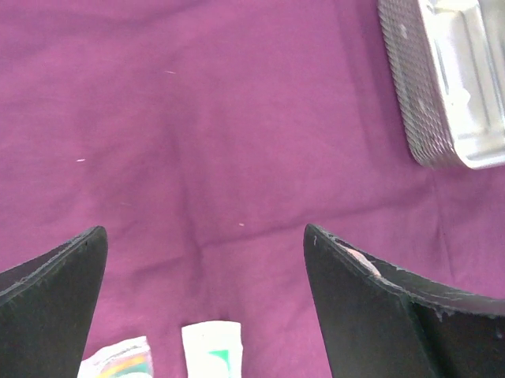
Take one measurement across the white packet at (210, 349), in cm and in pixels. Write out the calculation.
Physical size ≈ 6.0 cm
Edges: (184, 349), (242, 349)
Apparent size = 242 - 184 = 58 px
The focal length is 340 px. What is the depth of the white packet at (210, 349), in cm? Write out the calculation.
Depth = focal length * physical size / apparent size = 340 * 6.0 / 58 = 35.2 cm
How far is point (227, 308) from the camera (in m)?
0.358
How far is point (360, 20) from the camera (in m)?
0.426
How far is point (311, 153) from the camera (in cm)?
39.5
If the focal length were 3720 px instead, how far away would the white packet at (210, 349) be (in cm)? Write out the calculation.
Depth = focal length * physical size / apparent size = 3720 * 6.0 / 58 = 384.8 cm
